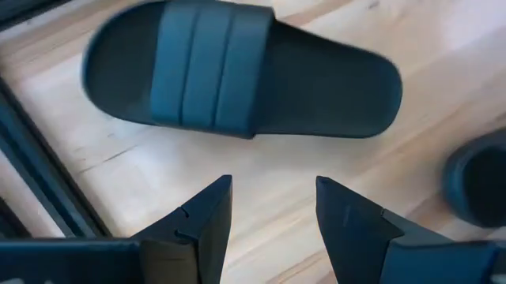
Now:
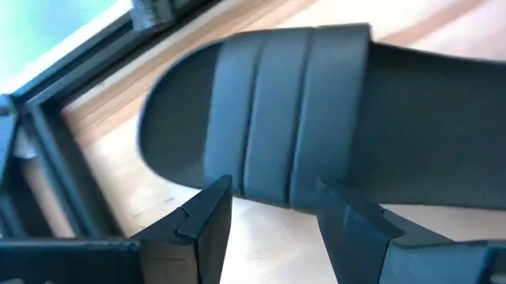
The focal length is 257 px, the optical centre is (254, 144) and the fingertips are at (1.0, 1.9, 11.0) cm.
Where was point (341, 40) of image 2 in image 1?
[254, 19]
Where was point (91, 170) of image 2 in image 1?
[25, 107]
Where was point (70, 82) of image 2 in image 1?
out of view
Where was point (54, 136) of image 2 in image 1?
out of view
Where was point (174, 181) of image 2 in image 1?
[118, 118]
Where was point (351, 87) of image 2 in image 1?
[259, 52]
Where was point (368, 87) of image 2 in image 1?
[269, 53]
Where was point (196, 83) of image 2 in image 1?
[138, 33]
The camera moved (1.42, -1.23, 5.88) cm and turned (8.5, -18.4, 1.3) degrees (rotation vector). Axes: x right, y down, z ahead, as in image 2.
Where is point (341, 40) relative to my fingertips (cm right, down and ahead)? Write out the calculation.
Same point in image 1: (254, 19)
Lens distortion: small
Corrected for the turn = (254, 19) rotated by (-8.5, 18.4, -1.3) degrees = (335, 58)
Disparity in y = 58 - 40 = 18 px
Pixels from centre = 58 - 144 = -86 px
Depth = (focal length * move down - pixels from centre * move ahead) / disparity = (257 * (-1.23) - (-86) * 5.88) / 18 = (-316.11 - (-505.68)) / 18 = 189.57 / 18 = 10.5 cm
Right of the camera = (x - centre x) * depth / focal length = (341 - 254) * 10.5 / 257 = 3.6 cm
Down from the camera = (y - centre y) * depth / focal length = (40 - 144) * 10.5 / 257 = -4.2 cm
From the fingertips = (right, down, depth) - fingertips = (3.6, -4.2, 10.5) - (1.0, 1.9, 11.0) = (2.6, -6.1, -0.5) cm
If I closed now, would that point be between the fingertips? no
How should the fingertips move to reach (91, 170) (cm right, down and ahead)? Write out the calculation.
Same point in image 1: (25, 107)
Lens distortion: small
Corrected for the turn = (25, 107) rotated by (-8.5, 18.4, -1.3) degrees = (144, 152)
Disparity in x = 144 - 91 = 53 px
Pixels from centre = 144 - 254 = -110 px
Depth = (focal length * move right - pixels from centre * move ahead) / disparity = (257 * 1.42 - (-110) * 5.88) / 53 = (364.94 - (-646.8)) / 53 = 1011.74 / 53 = 19.1 cm
Right of the camera ≈ -12.3 cm
Down from the camera ≈ 2.0 cm
From the fingertips = (right, down, depth) - fingertips = (-12.3, 2.0, 19.1) - (1.0, 1.9, 11.0) = (-13.3, 0.1, 8.1) cm
If I closed now, would that point be between the fingertips? no
